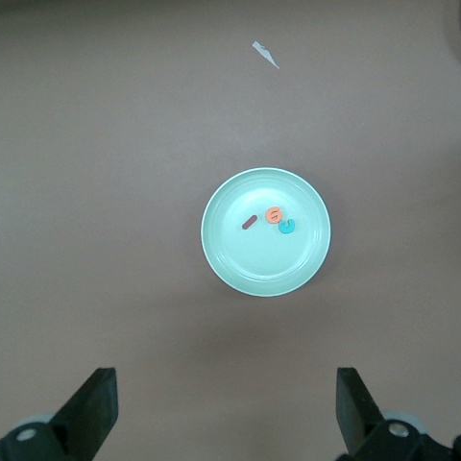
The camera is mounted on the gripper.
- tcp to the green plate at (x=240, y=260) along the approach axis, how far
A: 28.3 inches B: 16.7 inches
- B
